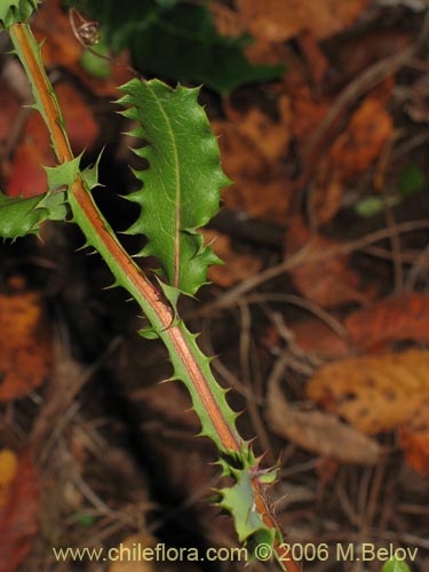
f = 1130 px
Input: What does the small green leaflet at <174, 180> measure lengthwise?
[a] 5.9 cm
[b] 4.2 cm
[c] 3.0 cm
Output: b
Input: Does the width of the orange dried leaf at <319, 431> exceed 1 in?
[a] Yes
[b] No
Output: b
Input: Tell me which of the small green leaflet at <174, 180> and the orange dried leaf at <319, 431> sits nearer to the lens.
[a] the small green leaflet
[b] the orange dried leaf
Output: a
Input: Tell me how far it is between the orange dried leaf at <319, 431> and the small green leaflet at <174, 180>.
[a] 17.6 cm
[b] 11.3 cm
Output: a
